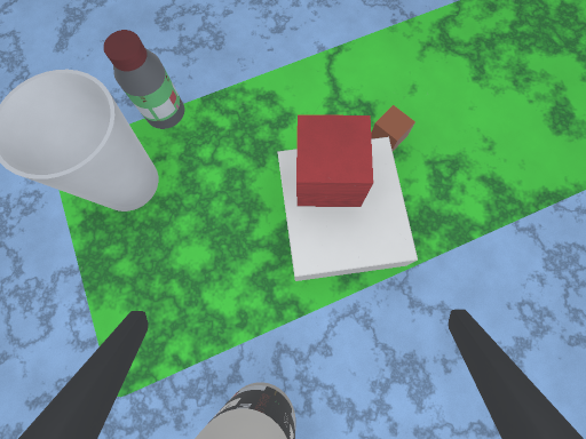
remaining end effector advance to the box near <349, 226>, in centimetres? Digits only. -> 17.3
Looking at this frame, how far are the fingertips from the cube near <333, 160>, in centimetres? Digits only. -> 15.8
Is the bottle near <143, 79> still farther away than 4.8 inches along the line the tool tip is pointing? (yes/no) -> Yes
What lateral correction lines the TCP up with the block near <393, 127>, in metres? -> 0.092 right
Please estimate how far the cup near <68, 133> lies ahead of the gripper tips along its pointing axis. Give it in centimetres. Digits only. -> 20.8
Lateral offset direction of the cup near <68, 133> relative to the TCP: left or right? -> left
